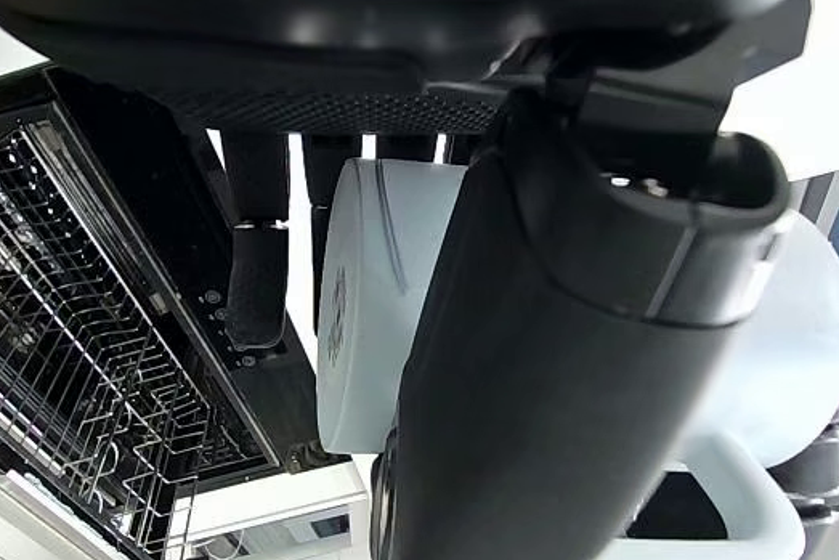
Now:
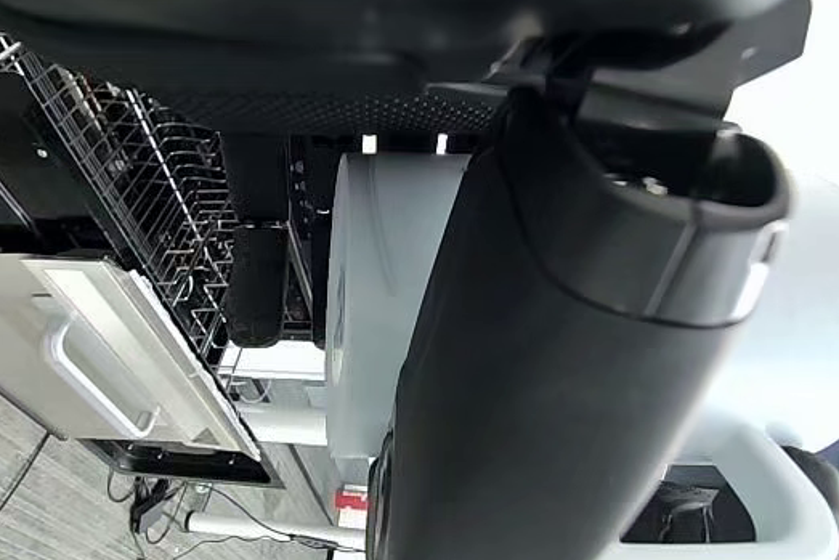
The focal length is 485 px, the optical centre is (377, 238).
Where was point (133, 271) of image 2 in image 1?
[12, 472]
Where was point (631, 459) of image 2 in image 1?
on the gripper
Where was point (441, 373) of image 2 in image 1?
on the gripper
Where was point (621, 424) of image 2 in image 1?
on the gripper
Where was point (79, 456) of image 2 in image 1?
out of view
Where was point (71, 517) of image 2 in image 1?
out of view
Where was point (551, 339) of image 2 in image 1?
on the gripper
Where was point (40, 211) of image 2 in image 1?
out of view
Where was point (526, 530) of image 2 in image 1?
on the gripper
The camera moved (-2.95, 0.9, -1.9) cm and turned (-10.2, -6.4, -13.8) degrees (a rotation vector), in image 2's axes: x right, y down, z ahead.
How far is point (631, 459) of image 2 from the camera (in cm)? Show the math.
In image 1: it moves with the camera, so can't triangulate
Depth: about 6.5 cm
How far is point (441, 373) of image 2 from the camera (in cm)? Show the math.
In image 1: it moves with the camera, so can't triangulate
Depth: about 7.4 cm
